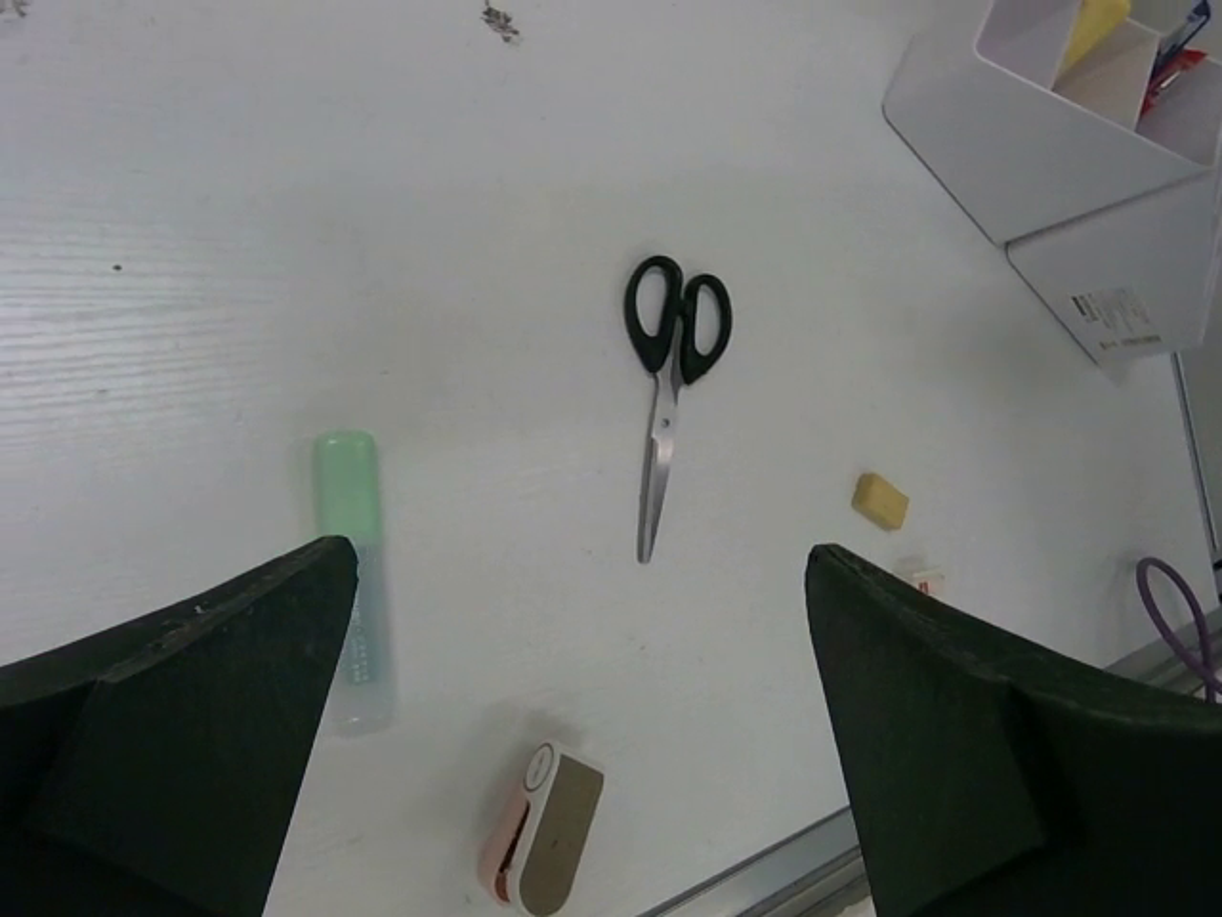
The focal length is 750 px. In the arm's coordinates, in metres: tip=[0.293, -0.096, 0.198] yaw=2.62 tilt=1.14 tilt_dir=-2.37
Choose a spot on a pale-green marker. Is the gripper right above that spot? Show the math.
Pale-green marker: pixel (346, 488)
Going straight down, the gripper lands at: (369, 577)
Error right in the picture: about -0.013 m
Error up in the picture: about 0.034 m
Picture right, in the arm's axes = (cos(yaw), sin(yaw)) = (cos(2.62), sin(2.62)) = (-0.867, 0.498)
Picture up, in the arm's axes = (-sin(yaw), cos(yaw)) = (-0.498, -0.867)
Move = error right * picture right + error up * picture up = -0.013 * (-0.867, 0.498) + 0.034 * (-0.498, -0.867) = (-0.006, -0.036) m
Target = tip + move = (0.293, -0.096) + (-0.006, -0.036) = (0.287, -0.132) m
Distance to move = sqrt((-0.006)^2 + (-0.036)^2) = 0.036 m
Lined up (within 0.02 m)? 0.036 >= 0.02, so no
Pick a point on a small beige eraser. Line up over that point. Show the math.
Small beige eraser: pixel (881, 501)
Going straight down, the gripper lands at: (369, 577)
Error right in the picture: about 0.293 m
Error up in the picture: about 0.050 m
Picture right, in the arm's axes = (cos(yaw), sin(yaw)) = (cos(2.62), sin(2.62)) = (-0.867, 0.498)
Picture up, in the arm's axes = (-sin(yaw), cos(yaw)) = (-0.498, -0.867)
Move = error right * picture right + error up * picture up = 0.293 * (-0.867, 0.498) + 0.050 * (-0.498, -0.867) = (-0.279, 0.103) m
Target = tip + move = (0.293, -0.096) + (-0.279, 0.103) = (0.014, 0.007) m
Distance to move = sqrt((-0.279)^2 + 0.103^2) = 0.297 m
Lined up before moving (within 0.02 m)? 0.297 >= 0.02, so no
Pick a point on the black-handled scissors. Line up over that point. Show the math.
Black-handled scissors: pixel (669, 383)
Going straight down, the gripper lands at: (369, 577)
Error right in the picture: about 0.145 m
Error up in the picture: about 0.102 m
Picture right, in the arm's axes = (cos(yaw), sin(yaw)) = (cos(2.62), sin(2.62)) = (-0.867, 0.498)
Picture up, in the arm's axes = (-sin(yaw), cos(yaw)) = (-0.498, -0.867)
Move = error right * picture right + error up * picture up = 0.145 * (-0.867, 0.498) + 0.102 * (-0.498, -0.867) = (-0.177, -0.016) m
Target = tip + move = (0.293, -0.096) + (-0.177, -0.016) = (0.116, -0.112) m
Distance to move = sqrt((-0.177)^2 + (-0.016)^2) = 0.178 m
Lined up before moving (within 0.02 m)? 0.178 >= 0.02, so no
